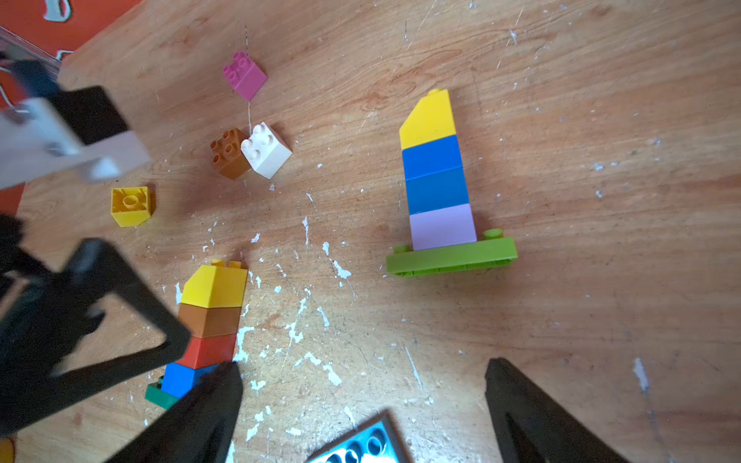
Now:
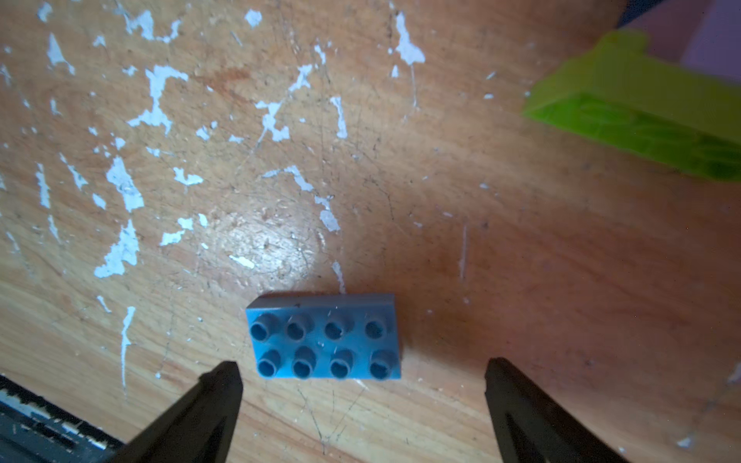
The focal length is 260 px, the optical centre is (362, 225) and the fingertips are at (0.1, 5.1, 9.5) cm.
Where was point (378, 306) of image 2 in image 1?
[373, 429]
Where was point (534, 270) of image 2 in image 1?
[457, 358]
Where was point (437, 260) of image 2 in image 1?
[401, 377]
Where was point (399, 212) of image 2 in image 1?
[368, 355]
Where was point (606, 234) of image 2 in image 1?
[481, 317]
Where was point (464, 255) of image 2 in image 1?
[414, 367]
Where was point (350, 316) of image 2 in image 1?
[359, 444]
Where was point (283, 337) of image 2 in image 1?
out of view
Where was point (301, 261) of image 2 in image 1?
[326, 415]
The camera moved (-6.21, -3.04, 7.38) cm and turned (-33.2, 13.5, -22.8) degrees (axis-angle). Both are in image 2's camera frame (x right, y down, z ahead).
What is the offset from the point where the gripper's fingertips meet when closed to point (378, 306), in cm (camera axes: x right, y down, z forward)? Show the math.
Same point in image 1: (373, 429)
Lens distortion: small
With the camera's turn undone = (373, 429) rotated by (33.2, -13.5, 22.8) degrees = (275, 234)
Disparity in x = 275 − 378 = -103 px
Pixels from centre = 275 − 362 = -87 px
Depth = (focal length × move right − pixels from centre × move ahead) ÷ disparity = (260 × (-6.21) − (-87) × 7.38) ÷ (-103) = (-1614.6 − (-642.06)) ÷ (-103) = -972.54 ÷ (-103) = 9.4 cm
Right of the camera ≈ 0.6 cm
Down from the camera ≈ 2.7 cm
From the fingertips = (right, down, depth) − fingertips = (0.6, 2.7, 9.4) − (0.1, 5.1, 9.5) = (0.5, -2.4, -0.1) cm
Between the fingers? no
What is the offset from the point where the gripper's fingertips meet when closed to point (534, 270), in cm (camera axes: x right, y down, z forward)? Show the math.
Same point in image 1: (457, 358)
Lens distortion: small
With the camera's turn undone = (457, 358) rotated by (33.2, -13.5, 22.8) degrees = (363, 209)
Disparity in x = 363 − 534 = -171 px
Pixels from centre = 363 − 362 = 1 px
Depth = (focal length × move right − pixels from centre × move ahead) ÷ disparity = (260 × (-6.21) − 1 × 7.38) ÷ (-171) = (-1614.6 − 7.38) ÷ (-171) = -1621.98 ÷ (-171) = 9.5 cm
Right of the camera = (x − centre x) × depth ÷ focal length = (534 − 362) × 9.5 ÷ 260 = 6.3 cm
Down from the camera = (y − centre y) × depth ÷ focal length = (270 − 225) × 9.5 ÷ 260 = 1.6 cm
From the fingertips = (right, down, depth) − fingertips = (6.3, 1.6, 9.5) − (0.1, 5.1, 9.5) = (6.2, -3.5, 0.0) cm
Between the fingers? no
